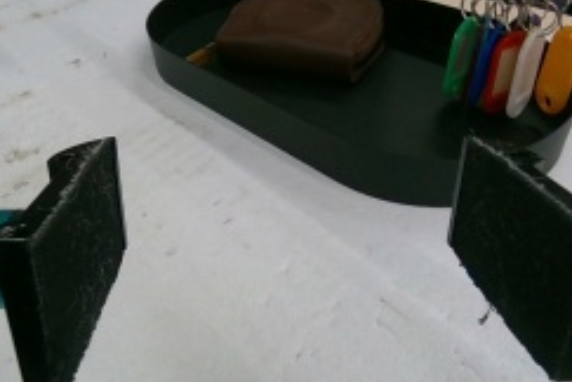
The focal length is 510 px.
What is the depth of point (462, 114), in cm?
29.5
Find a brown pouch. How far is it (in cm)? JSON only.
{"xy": [297, 29], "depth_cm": 33.5}
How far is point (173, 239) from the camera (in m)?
0.248
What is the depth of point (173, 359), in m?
0.201
